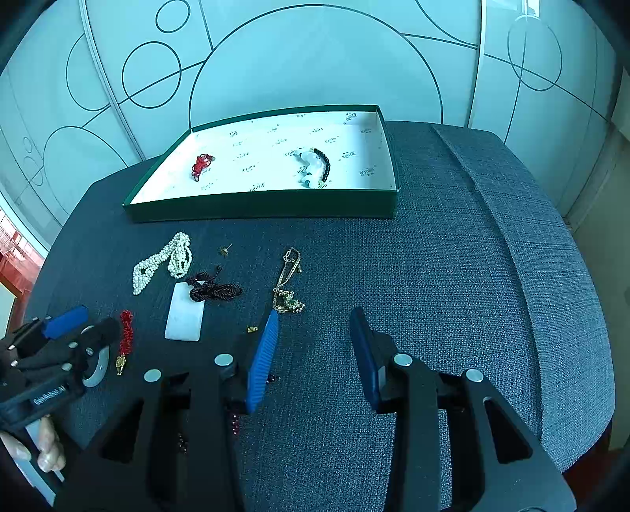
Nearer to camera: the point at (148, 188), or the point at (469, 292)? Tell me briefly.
Going with the point at (469, 292).
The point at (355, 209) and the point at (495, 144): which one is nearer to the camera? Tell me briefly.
Looks like the point at (355, 209).
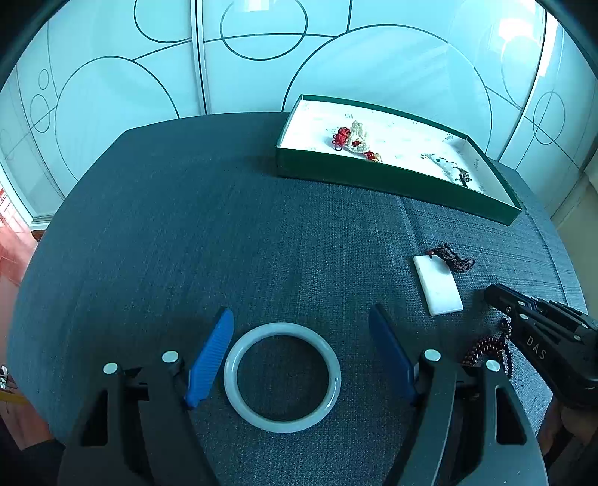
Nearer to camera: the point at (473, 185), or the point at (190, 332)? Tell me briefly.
Going with the point at (190, 332).
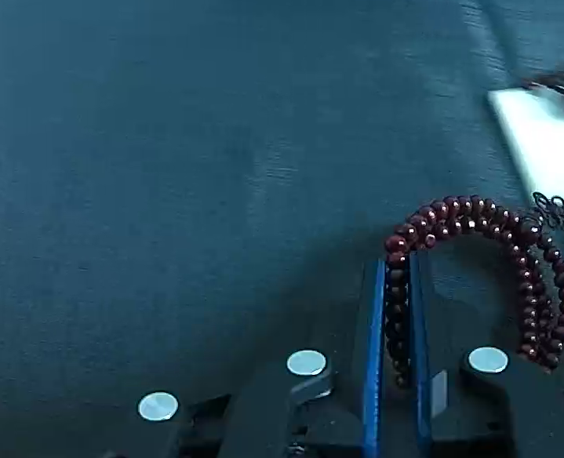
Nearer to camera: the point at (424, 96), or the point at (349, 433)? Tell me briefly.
Going with the point at (349, 433).
